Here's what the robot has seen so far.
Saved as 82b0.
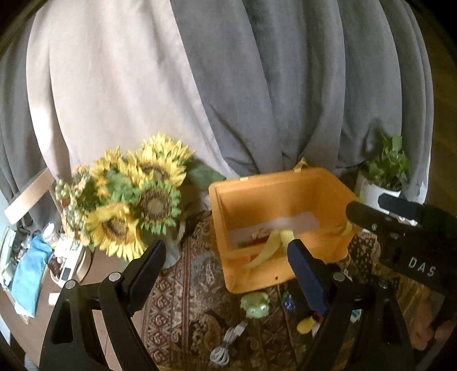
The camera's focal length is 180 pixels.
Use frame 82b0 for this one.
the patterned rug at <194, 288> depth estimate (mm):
323
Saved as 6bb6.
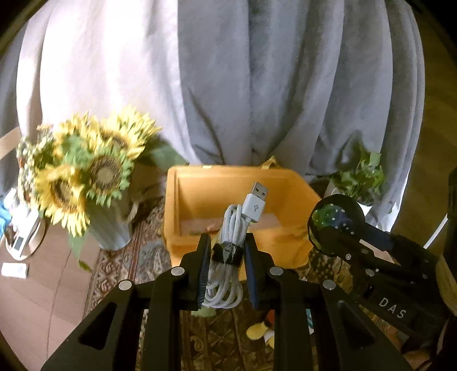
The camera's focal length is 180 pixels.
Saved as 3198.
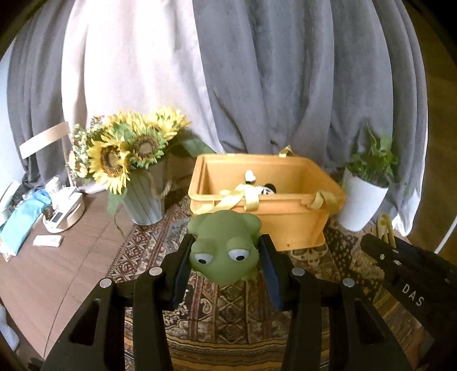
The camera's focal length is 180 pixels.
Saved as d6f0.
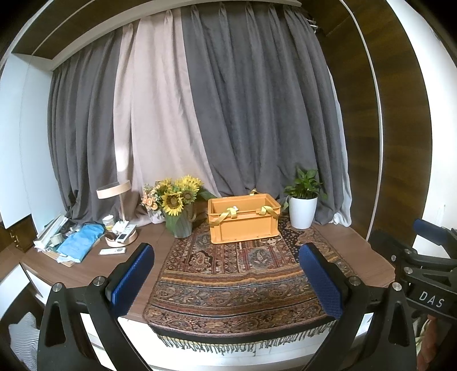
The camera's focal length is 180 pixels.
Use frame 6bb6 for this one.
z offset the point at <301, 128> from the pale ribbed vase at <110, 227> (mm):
67
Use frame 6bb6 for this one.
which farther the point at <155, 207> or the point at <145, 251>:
point at <155, 207>
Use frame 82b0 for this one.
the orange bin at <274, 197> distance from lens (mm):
404
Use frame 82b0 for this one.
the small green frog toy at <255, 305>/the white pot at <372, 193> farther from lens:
white pot
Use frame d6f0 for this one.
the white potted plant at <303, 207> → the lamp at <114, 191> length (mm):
814
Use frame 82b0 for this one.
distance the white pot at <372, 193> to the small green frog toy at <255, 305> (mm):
359
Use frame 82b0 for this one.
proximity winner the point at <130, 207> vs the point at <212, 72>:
point at <130, 207>
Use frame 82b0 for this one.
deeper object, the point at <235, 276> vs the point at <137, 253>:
point at <235, 276>
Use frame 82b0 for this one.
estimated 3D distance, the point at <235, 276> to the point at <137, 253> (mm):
178
